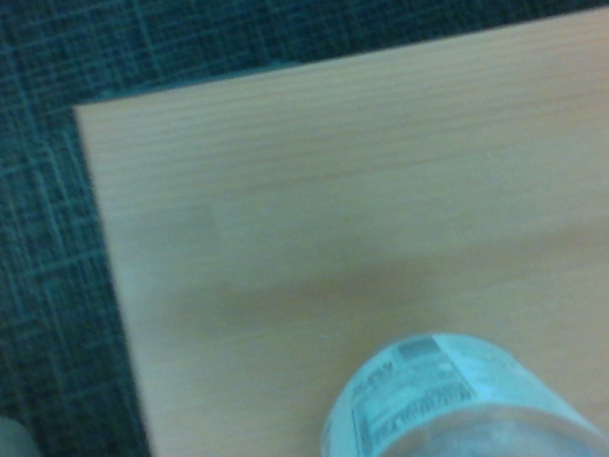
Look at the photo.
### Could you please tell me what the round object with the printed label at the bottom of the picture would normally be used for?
Holding or storing something

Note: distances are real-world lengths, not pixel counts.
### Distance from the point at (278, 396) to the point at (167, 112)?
~100 mm.

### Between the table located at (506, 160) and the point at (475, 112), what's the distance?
~19 mm.

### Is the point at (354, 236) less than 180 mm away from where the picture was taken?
Nope.

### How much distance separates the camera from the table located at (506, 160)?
~325 mm.

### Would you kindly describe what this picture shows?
A slightly blurry view looks down on the corner of a light wooden surface above a dark teal, woven-looking floor, with a rounded, pale blue labelled container at the bottom.

